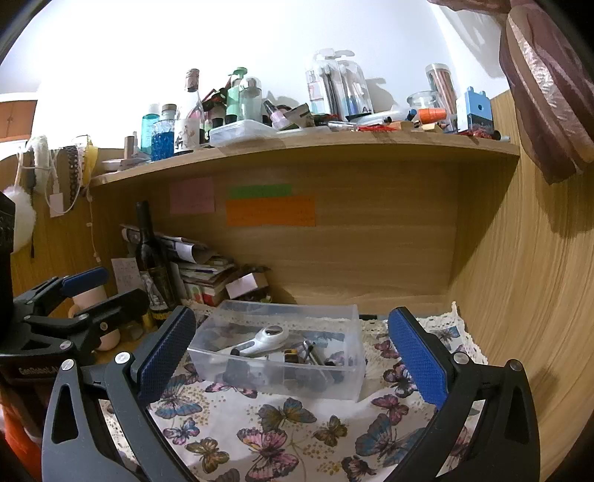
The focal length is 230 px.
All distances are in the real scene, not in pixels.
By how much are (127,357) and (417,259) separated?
1.676 feet

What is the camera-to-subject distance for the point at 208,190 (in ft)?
1.70

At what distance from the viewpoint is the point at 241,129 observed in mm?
228

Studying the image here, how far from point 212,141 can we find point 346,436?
402 mm

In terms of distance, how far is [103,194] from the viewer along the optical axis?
39.0cm

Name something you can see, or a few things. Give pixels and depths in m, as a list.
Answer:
- bin (282, 356): 0.373 m

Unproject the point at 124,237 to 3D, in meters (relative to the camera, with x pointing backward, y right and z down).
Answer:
(-0.455, -0.414, -0.021)

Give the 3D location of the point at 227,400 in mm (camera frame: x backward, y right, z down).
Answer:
(-271, -94, 226)

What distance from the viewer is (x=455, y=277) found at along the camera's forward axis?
0.40 metres

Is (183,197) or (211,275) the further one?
(183,197)

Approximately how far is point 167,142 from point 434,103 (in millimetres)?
447

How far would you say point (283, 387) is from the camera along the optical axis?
27.9cm

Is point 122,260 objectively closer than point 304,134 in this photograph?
No

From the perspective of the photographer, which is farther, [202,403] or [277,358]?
[277,358]

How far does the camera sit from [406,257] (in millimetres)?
452

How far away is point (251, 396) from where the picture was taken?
0.933ft

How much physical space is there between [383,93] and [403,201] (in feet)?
0.80

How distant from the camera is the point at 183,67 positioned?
0.46 m
